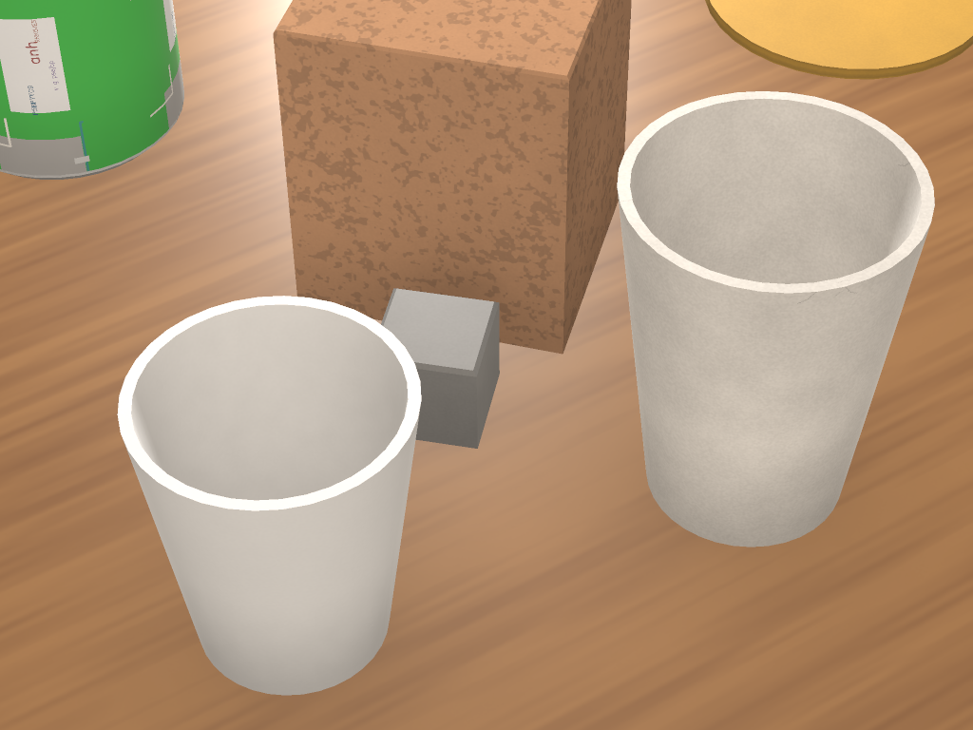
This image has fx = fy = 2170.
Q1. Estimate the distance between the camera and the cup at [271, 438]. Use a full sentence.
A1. The cup at [271, 438] lies at roughly 0.527 m from the camera.

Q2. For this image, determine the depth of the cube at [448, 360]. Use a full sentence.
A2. From the viewpoint of this photo, the cube at [448, 360] is 0.560 m away.

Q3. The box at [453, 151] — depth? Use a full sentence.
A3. The picture puts the box at [453, 151] at a depth of 0.562 m.

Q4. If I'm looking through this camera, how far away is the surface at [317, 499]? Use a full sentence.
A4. The range from the camera to the surface at [317, 499] is 0.461 m.

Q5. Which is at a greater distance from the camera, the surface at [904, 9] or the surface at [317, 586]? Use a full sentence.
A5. Between the surface at [904, 9] and the surface at [317, 586], the more distant from the lens is the surface at [904, 9].

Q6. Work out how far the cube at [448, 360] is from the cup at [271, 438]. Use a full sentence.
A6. The actual distance between the cube at [448, 360] and the cup at [271, 438] is close to 0.057 m.

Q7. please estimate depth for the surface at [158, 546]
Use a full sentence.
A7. The surface at [158, 546] lies at roughly 0.554 m from the camera.

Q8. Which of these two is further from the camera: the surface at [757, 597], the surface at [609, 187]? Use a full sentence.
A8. Of the surface at [757, 597] and the surface at [609, 187], the one farther from the camera is the surface at [609, 187].

